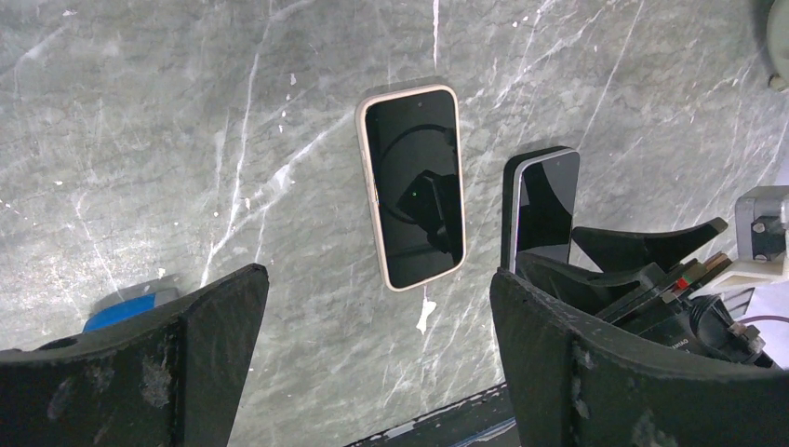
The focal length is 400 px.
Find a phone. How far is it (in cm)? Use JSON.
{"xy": [407, 120], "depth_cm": 27.6}
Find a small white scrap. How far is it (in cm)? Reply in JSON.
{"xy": [428, 304], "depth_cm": 36.0}
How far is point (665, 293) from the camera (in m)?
0.251
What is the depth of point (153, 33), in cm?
20.7
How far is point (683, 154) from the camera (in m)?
0.458
